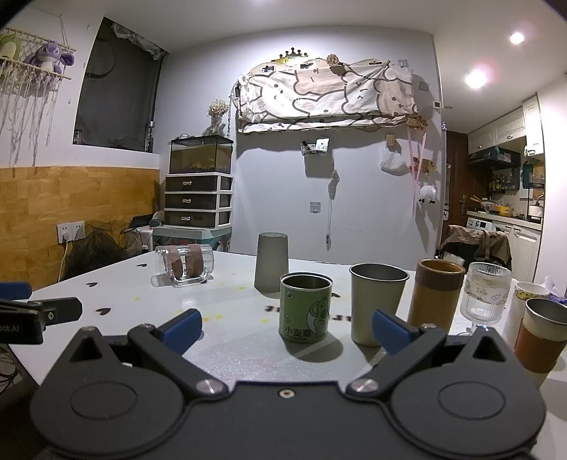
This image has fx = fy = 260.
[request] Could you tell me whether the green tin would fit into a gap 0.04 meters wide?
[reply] No
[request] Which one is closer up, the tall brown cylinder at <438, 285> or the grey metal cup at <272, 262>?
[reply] The tall brown cylinder
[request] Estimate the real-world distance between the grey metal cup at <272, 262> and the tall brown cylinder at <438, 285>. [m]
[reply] Approximately 0.337 meters
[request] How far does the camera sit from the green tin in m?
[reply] Approximately 0.343 meters
